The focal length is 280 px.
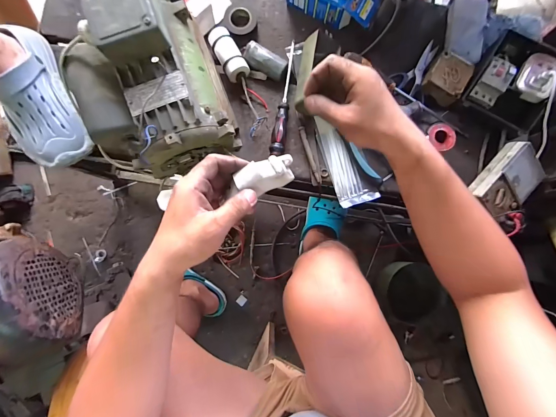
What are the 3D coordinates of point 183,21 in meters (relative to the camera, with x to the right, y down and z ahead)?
(-0.142, -0.281, 0.425)

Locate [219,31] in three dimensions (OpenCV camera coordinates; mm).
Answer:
(-110, -332, 531)

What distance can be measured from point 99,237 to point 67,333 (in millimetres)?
489

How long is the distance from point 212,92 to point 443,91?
0.436m

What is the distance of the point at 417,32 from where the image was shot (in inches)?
22.79

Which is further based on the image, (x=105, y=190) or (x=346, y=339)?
(x=105, y=190)

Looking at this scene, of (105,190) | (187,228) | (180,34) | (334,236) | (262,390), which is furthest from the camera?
(105,190)

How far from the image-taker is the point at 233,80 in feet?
1.724

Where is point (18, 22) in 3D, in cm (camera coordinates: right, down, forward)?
(-61.9, -44.4, 67.5)

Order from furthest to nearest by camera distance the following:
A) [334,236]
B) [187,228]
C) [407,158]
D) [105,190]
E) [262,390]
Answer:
[105,190], [334,236], [262,390], [407,158], [187,228]

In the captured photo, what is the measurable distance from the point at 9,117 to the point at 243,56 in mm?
412

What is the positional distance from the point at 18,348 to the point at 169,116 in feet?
1.331

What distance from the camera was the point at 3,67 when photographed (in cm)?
44.2

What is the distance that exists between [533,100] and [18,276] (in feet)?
2.997

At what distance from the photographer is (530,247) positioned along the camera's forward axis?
0.862 metres

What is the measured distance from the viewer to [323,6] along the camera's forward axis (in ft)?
1.730

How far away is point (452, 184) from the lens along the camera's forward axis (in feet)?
1.083

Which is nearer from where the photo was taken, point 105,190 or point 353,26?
point 353,26

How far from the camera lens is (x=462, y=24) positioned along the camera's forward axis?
1.777 feet

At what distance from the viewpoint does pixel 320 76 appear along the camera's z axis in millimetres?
340

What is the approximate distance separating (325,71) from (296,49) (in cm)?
26.9

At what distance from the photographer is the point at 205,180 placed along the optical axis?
0.992ft

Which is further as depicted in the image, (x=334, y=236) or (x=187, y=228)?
(x=334, y=236)
